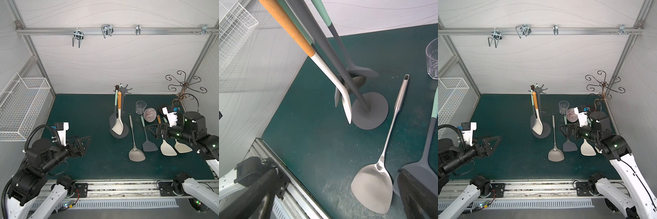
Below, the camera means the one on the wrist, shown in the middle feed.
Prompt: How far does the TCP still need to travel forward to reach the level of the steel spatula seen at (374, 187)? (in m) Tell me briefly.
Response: The steel spatula seen at (374, 187) is 0.148m ahead.

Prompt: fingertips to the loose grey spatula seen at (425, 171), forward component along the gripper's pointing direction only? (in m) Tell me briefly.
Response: The loose grey spatula seen at (425, 171): 0.143m.

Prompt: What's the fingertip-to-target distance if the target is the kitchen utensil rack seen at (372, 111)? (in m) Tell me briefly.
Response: The gap is 0.374m.

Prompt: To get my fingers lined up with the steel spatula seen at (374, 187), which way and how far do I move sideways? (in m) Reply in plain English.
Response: 0.105m to the right to line up with the steel spatula seen at (374, 187).

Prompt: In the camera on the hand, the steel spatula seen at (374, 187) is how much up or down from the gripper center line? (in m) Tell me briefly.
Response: 0.247m down.

